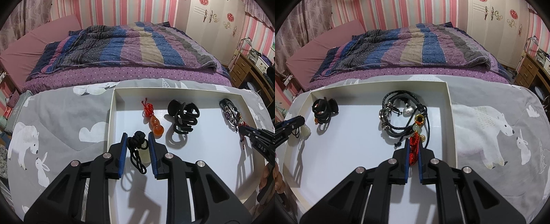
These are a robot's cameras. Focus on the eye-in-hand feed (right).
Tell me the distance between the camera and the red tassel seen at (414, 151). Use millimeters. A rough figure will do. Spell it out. one hundred eleven millimetres
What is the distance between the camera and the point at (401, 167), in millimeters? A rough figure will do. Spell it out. seventy millimetres
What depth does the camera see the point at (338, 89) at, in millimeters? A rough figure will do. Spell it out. one hundred seventy-one millimetres
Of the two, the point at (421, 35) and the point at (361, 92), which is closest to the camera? the point at (361, 92)
